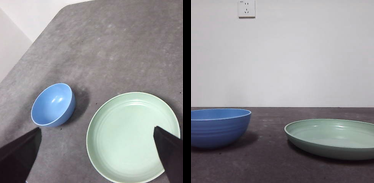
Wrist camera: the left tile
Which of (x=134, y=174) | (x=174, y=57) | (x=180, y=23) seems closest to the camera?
(x=134, y=174)

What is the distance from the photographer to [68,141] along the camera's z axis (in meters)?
0.447

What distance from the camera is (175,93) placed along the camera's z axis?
385 millimetres

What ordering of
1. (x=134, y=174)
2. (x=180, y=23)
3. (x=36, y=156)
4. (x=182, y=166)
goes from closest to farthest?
(x=182, y=166)
(x=36, y=156)
(x=134, y=174)
(x=180, y=23)

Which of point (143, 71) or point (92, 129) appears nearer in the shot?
point (92, 129)

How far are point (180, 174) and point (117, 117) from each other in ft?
1.056

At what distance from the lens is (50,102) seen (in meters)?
0.540

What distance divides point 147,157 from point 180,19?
415 mm

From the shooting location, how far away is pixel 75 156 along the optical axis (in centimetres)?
41.3

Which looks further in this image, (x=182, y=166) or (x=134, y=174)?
(x=134, y=174)

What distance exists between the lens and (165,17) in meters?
0.539

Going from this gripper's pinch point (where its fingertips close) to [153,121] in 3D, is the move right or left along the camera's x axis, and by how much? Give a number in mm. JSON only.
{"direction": "right", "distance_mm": 128}

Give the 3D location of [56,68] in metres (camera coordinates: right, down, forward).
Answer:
(-0.133, -0.089, 0.664)

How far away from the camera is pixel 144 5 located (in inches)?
24.67

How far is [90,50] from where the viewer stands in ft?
2.059

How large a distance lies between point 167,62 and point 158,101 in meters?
0.134

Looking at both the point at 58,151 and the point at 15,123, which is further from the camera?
the point at 15,123

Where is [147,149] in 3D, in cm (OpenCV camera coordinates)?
(11.2, 11.6, 34.2)

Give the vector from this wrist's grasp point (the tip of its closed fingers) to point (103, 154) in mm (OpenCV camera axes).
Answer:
(20, 108, 252)

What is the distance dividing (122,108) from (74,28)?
51.5 cm

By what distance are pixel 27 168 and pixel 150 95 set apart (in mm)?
327

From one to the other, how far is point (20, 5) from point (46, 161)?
966 millimetres

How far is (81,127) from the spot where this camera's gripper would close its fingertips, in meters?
0.337

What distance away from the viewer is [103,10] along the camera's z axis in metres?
0.745

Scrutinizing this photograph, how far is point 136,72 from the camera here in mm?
470

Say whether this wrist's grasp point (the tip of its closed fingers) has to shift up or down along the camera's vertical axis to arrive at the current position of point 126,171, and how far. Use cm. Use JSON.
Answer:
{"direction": "down", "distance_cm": 12.8}

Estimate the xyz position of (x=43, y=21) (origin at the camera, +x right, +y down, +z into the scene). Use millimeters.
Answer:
(-297, -438, 1084)
